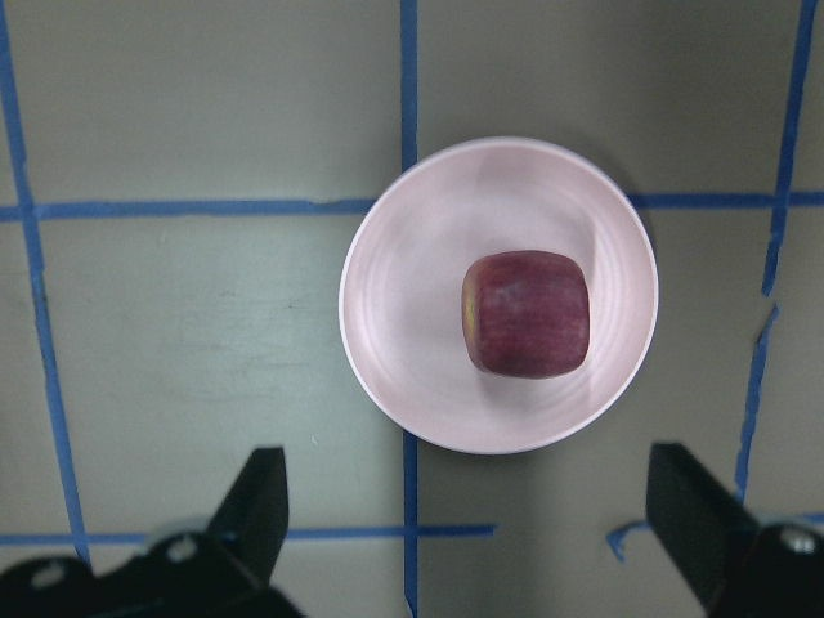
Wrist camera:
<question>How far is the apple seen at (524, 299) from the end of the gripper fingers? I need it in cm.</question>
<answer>17.2</answer>
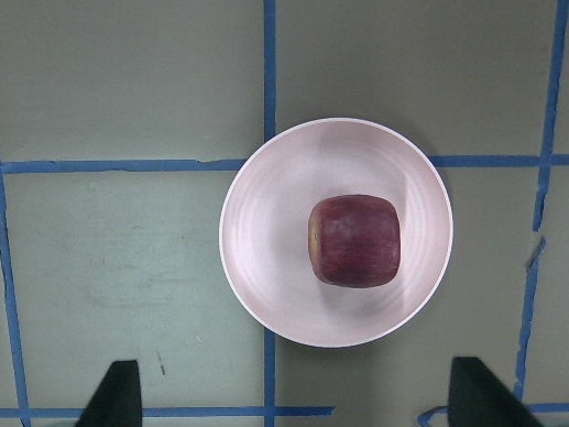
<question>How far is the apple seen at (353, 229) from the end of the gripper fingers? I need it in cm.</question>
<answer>23.7</answer>
